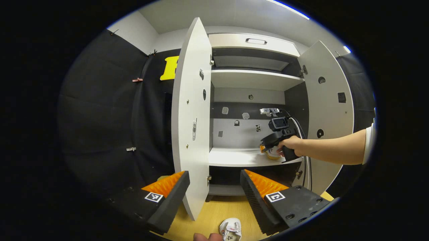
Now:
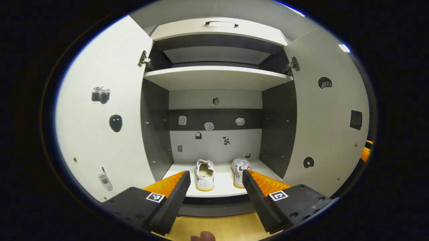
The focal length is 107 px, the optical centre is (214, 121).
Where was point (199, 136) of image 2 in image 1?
[238, 124]
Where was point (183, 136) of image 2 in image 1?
[224, 123]
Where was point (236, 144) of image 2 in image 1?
[265, 131]
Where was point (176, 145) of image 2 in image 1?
[218, 130]
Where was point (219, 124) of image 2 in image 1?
[253, 115]
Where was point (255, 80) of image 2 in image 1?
[279, 82]
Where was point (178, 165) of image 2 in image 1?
[217, 149]
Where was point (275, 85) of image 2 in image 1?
[293, 86]
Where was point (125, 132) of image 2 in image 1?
[204, 102]
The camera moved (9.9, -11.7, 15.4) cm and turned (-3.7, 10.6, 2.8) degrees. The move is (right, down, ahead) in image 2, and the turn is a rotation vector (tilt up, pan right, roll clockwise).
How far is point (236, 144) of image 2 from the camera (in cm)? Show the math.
Same point in image 1: (265, 131)
Lens distortion: too large to triangulate
Depth: about 55.5 cm
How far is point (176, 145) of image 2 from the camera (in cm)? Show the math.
Same point in image 1: (218, 130)
Lens distortion: too large to triangulate
Depth: about 53.4 cm
